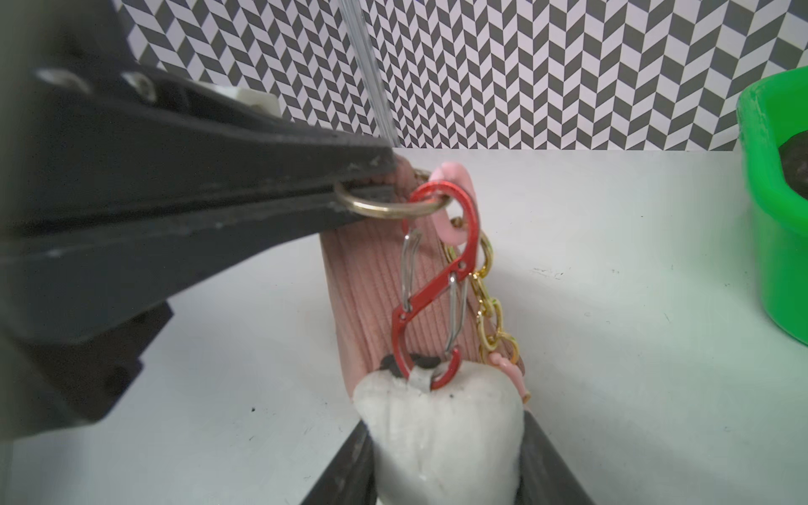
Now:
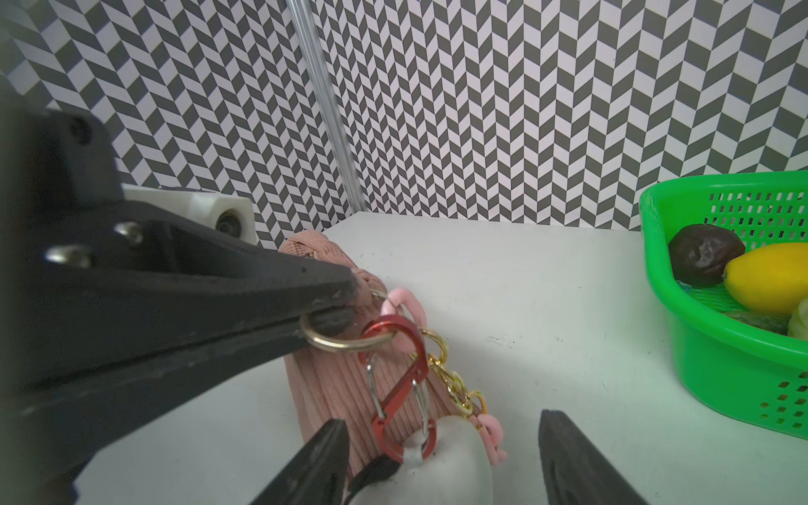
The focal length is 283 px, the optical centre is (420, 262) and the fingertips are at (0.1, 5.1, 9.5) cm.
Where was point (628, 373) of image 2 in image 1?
[699, 305]
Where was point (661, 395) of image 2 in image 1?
[739, 329]
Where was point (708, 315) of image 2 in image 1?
out of view
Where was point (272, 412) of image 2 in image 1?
[318, 334]
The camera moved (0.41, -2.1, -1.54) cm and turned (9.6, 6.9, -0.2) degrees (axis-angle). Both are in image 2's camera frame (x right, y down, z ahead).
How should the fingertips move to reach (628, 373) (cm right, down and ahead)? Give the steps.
Match in image 1: (699, 305)
Lens distortion: small, but non-square pixels can throw off triangulation
Depth ≈ 24.2 cm
Right of the camera ≈ 17.7 cm
Down from the camera ≈ 8.8 cm
Offset = (right, down, depth) − fingertips = (17.7, 8.8, 24.2) − (0.1, 5.1, 9.5) = (17.6, 3.7, 14.7) cm
Would the fingertips close on that exact spot? no
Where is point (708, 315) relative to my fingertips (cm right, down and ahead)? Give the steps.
Match in image 1: out of view, so can't triangulate
Depth ≈ 15.9 cm
Right of the camera ≈ 16.2 cm
Down from the camera ≈ 2.8 cm
Offset = (right, down, depth) − fingertips = (16.2, 2.8, 15.9) − (0.1, 5.1, 9.5) = (16.1, -2.3, 6.4) cm
Would the fingertips close on that exact spot? no
